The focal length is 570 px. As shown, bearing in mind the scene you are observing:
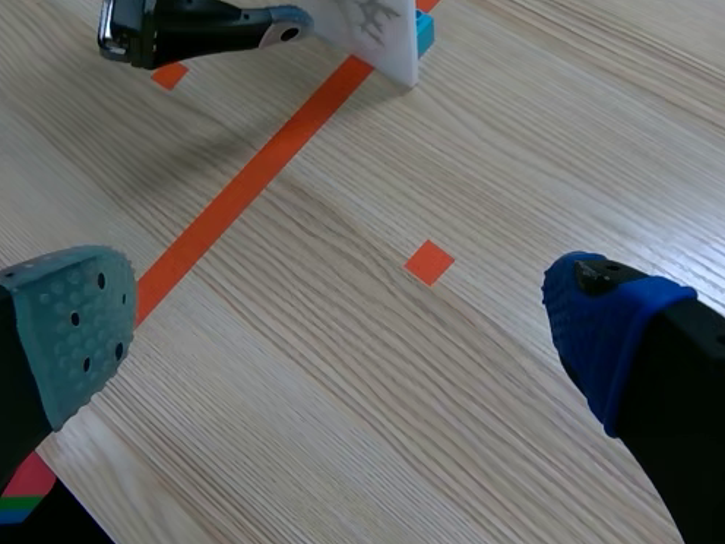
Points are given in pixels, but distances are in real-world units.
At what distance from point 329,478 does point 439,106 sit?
0.22 m

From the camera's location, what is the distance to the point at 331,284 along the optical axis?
0.32 m

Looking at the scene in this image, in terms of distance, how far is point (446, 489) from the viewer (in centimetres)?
27.7

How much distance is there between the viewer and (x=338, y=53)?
1.197 ft

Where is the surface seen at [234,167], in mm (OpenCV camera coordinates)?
(-78, -64, 352)

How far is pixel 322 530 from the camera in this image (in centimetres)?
28.1

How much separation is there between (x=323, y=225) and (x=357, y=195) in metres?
0.03

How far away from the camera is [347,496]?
284 millimetres

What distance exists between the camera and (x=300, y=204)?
1.105 feet

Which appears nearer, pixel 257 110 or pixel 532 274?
pixel 532 274

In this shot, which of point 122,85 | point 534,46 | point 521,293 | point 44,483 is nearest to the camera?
point 521,293

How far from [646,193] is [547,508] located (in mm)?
173

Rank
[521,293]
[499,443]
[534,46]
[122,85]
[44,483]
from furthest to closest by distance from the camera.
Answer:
1. [122,85]
2. [534,46]
3. [44,483]
4. [521,293]
5. [499,443]

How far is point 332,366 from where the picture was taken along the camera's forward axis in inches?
11.99

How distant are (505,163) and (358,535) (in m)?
0.21

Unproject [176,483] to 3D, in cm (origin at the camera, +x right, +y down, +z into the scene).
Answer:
(-9.5, 10.8, 30.0)

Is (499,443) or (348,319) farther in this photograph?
(348,319)

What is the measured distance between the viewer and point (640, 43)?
13.10 inches

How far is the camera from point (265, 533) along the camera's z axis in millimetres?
285

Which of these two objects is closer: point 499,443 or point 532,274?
point 499,443

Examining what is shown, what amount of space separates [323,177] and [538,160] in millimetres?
125

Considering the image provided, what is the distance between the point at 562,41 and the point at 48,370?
0.34 m

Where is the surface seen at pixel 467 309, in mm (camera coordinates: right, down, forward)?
(55, 20, 302)
